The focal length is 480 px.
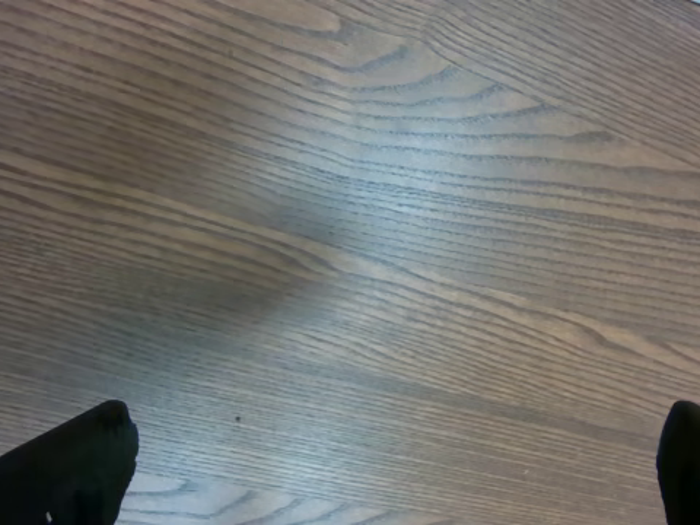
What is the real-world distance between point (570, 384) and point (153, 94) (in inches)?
12.55

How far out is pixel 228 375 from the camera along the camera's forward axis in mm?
284

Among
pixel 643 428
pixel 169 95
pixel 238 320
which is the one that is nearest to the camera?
pixel 169 95

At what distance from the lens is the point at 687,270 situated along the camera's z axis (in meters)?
0.324

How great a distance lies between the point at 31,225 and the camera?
25.4 cm

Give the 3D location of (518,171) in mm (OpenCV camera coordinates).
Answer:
(105, -57, 290)

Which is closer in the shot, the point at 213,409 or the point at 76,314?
the point at 76,314

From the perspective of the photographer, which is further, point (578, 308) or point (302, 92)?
point (578, 308)

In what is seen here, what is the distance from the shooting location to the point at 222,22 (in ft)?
0.822

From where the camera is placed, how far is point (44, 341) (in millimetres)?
265

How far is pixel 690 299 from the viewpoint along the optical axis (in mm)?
328

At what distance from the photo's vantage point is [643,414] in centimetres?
33.9

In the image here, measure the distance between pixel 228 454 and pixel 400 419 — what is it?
0.359 feet

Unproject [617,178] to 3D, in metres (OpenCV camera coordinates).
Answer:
(0.177, -0.055, 0.302)

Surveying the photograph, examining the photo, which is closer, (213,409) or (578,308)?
(213,409)

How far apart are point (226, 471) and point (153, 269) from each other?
132 mm

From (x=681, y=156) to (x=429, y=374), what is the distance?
0.226 metres

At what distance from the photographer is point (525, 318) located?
0.309 m

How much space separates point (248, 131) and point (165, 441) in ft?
0.613

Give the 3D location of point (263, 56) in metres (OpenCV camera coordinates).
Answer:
(-0.046, -0.111, 0.257)

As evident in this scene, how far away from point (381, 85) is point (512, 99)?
0.269 feet

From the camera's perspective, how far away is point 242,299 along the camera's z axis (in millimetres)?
278

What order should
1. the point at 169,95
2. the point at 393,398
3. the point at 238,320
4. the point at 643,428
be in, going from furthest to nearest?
the point at 643,428, the point at 393,398, the point at 238,320, the point at 169,95
